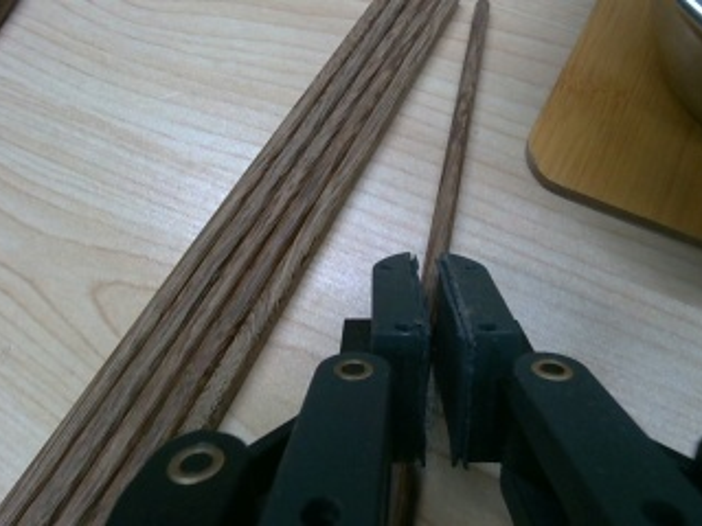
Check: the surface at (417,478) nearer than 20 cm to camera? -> yes
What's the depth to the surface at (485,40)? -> approximately 14.2 cm
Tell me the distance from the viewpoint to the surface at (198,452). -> approximately 5.9 cm
